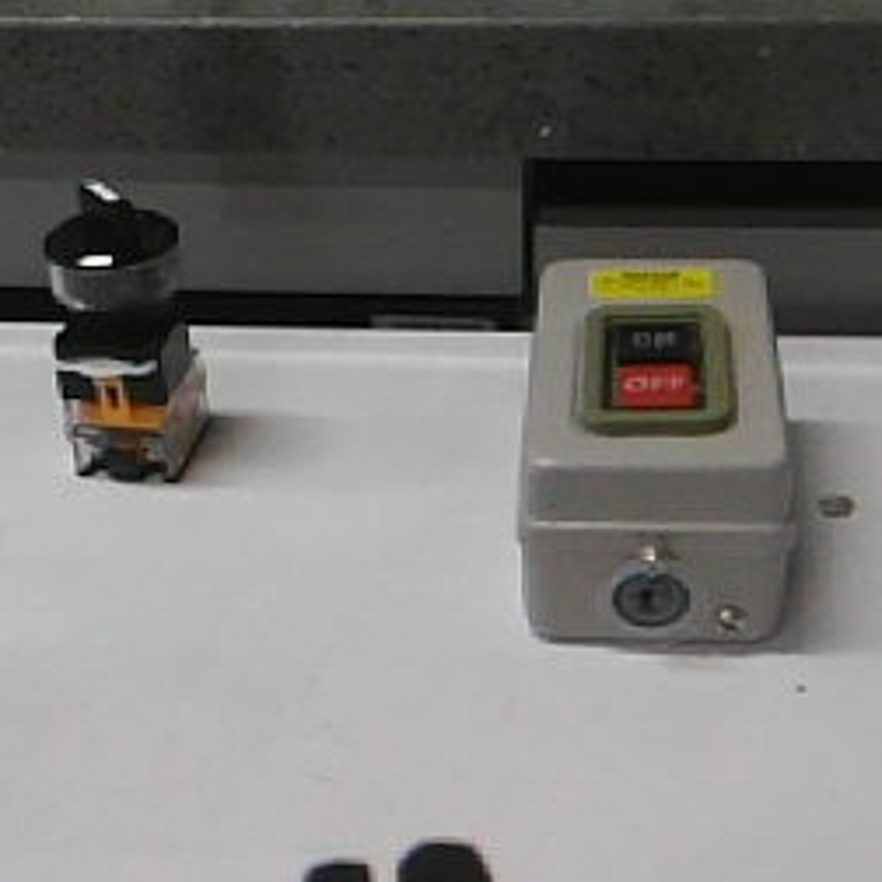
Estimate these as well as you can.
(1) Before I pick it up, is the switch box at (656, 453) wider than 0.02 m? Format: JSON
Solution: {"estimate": true}
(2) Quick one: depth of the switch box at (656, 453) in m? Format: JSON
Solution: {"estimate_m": 0.362}
